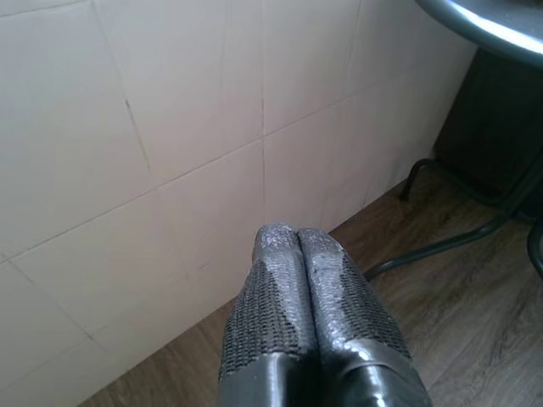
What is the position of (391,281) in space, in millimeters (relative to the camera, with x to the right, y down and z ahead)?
(291, 194, 854)

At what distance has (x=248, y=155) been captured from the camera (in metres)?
0.558

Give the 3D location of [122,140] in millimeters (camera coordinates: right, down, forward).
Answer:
(-179, -75, 404)

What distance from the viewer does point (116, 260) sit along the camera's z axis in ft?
1.686

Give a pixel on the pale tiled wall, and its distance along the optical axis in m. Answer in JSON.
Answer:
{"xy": [170, 127], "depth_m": 0.435}

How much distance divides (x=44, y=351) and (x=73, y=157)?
34.8cm

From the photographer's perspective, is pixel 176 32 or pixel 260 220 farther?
pixel 260 220

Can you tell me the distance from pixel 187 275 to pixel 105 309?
0.150m

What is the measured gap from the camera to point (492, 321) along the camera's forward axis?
79.5cm

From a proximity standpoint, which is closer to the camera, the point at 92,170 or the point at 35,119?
the point at 35,119

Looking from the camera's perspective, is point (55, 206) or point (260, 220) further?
point (260, 220)

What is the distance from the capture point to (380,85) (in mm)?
679

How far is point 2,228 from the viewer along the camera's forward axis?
37.8 centimetres

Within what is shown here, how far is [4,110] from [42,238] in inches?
6.61

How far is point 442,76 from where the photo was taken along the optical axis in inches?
32.77

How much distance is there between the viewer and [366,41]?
0.572 m

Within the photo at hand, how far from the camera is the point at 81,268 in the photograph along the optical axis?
48.1 centimetres

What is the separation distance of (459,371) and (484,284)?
24.9 cm
